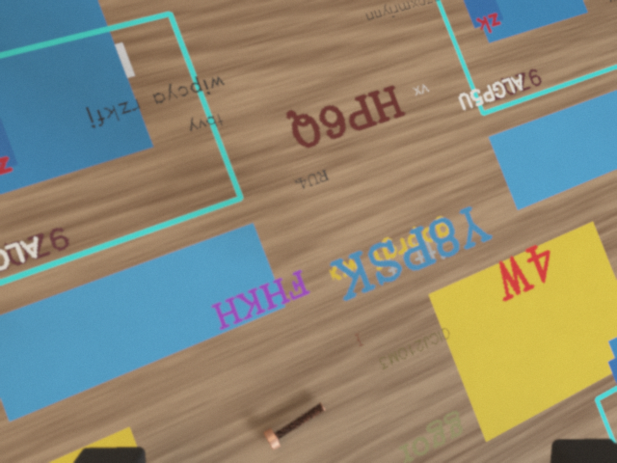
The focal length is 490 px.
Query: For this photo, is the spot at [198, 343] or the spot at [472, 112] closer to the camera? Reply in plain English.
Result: The spot at [198, 343] is closer to the camera.
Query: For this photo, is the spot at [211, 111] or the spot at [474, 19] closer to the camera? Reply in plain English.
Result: The spot at [211, 111] is closer to the camera.
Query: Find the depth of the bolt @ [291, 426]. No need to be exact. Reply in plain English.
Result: I'd say 14 centimetres.
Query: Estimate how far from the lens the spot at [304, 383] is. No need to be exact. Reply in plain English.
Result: Estimated at 14 centimetres.
